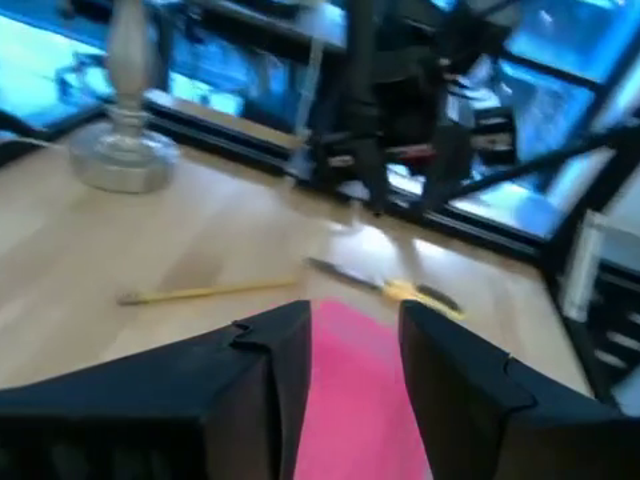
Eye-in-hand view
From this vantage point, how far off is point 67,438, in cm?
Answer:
Depth: 3.4 centimetres.
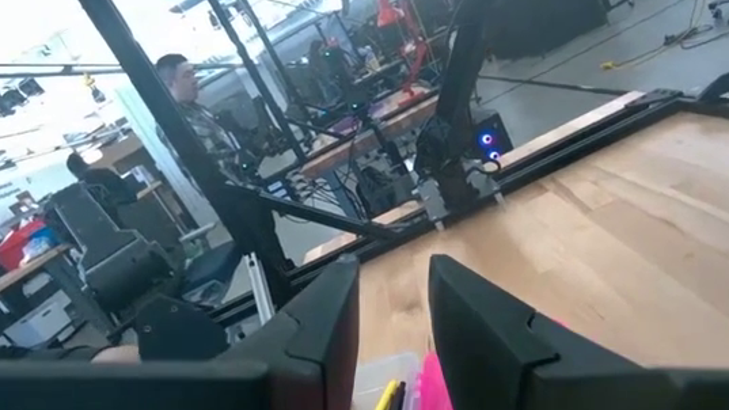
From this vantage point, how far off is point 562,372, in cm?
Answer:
Depth: 5.6 centimetres.
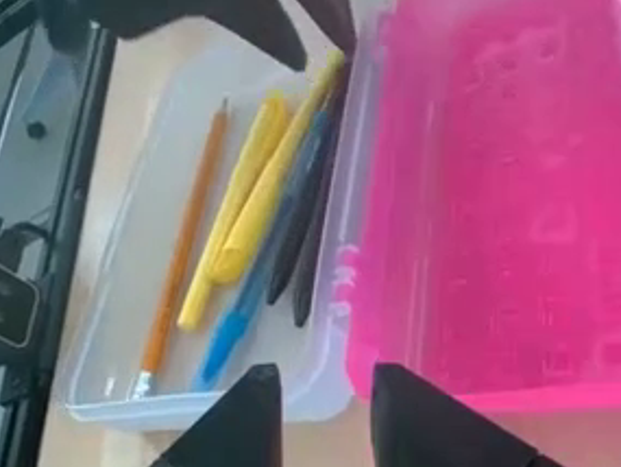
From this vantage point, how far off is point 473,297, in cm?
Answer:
Depth: 24.9 centimetres.
